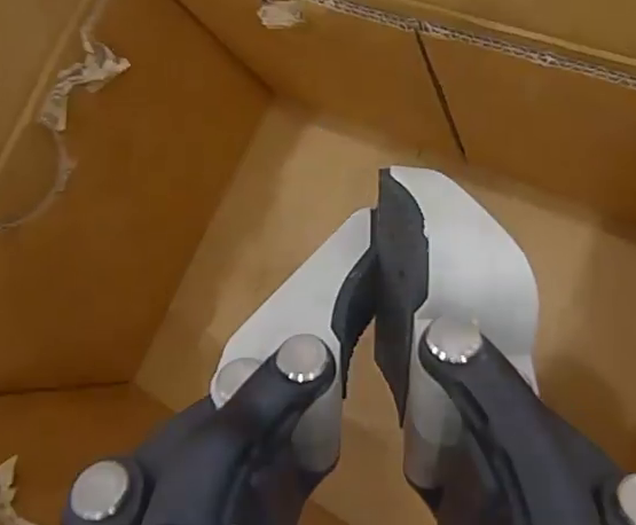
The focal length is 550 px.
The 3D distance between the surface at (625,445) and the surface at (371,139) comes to 0.229 m.
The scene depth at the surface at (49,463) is 0.268 m.
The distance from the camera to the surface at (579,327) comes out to 0.290 m.
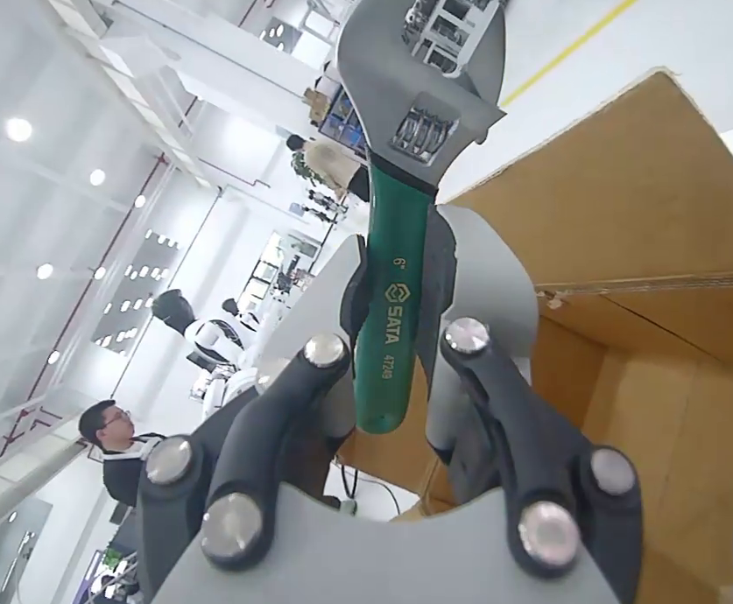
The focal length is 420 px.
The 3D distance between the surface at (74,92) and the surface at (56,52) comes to 0.507 m.
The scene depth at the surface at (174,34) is 4.067 m.
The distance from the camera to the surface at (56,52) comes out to 3.665 m.
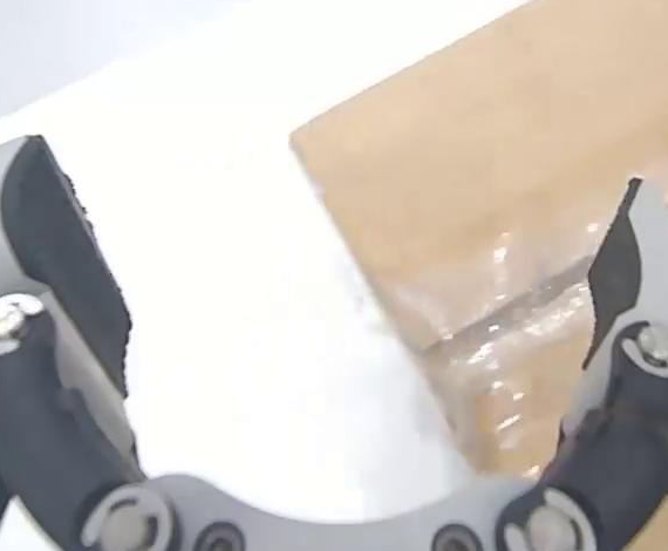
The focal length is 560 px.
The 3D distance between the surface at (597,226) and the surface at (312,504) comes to 0.248 m.
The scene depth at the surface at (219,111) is 0.462 m.
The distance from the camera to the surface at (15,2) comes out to 1.390 m.
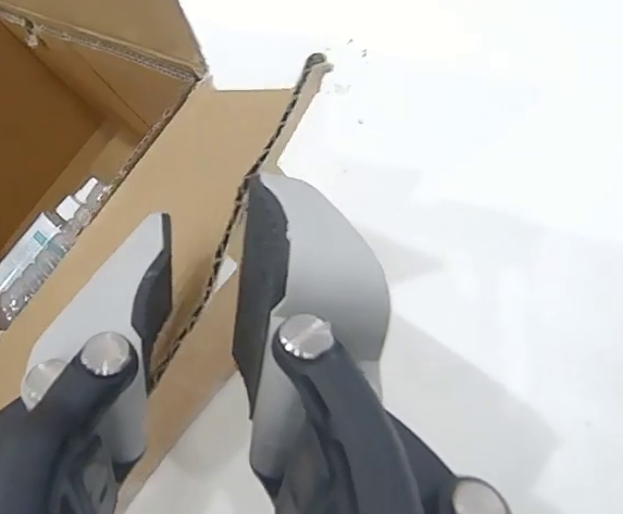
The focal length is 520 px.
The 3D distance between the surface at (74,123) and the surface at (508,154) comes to 0.373 m.
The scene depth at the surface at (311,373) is 0.081 m.
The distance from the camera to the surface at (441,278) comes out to 0.310 m.
